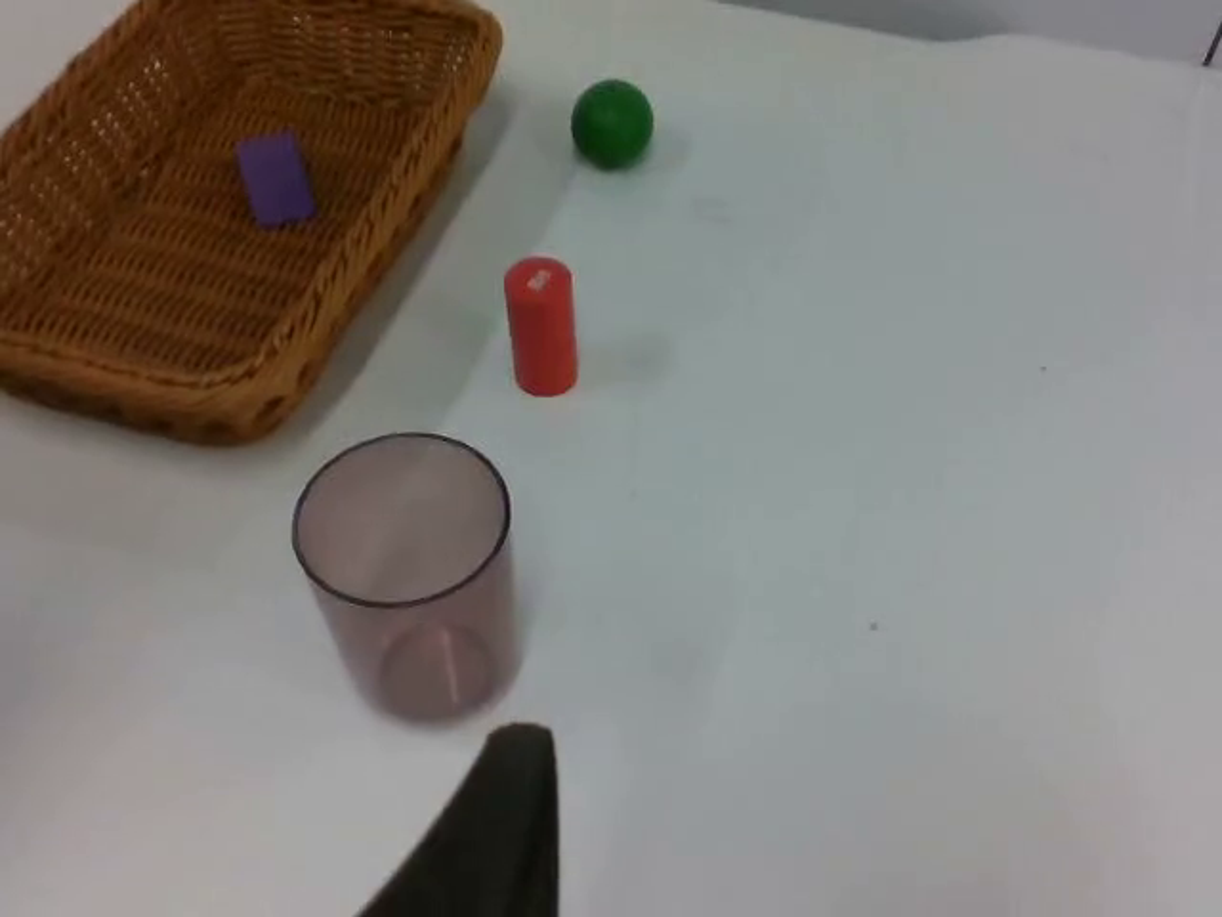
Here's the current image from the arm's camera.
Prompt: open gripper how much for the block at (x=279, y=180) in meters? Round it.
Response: 0.03

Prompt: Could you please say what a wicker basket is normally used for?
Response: A wicker basket is normally used for holding or carrying things.

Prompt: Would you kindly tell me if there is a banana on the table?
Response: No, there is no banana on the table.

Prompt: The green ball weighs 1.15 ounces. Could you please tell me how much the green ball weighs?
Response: The green ball weighs 1.15 ounces.

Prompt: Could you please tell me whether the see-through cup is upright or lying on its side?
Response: The see-through cup is upright.

